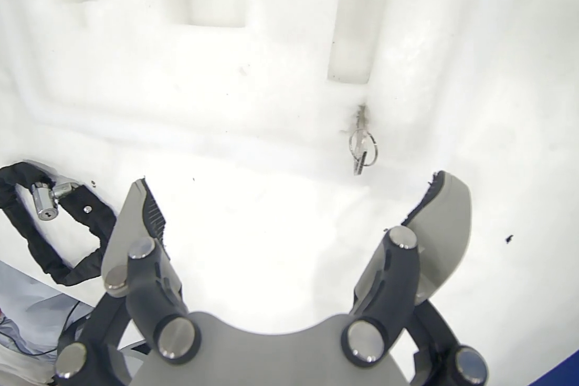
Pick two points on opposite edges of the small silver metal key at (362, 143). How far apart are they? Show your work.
Real size ≈ 3.3 cm
Opposite edges: (356, 112), (367, 166)
Apparent size = sqrt((367 - 356)^2 + (166 - 112)^2) = 55 px
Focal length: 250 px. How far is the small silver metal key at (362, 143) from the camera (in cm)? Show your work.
Distance from the camera = focal length * real size / apparent size = 250 * 3.3 / 55 = 15.0 cm
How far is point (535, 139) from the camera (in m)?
0.150
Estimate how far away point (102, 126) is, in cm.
17.9
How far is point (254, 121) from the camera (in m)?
0.154
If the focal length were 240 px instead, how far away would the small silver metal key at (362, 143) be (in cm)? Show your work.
Distance from the camera = focal length * real size / apparent size = 240 * 3.3 / 55 = 14.4 cm
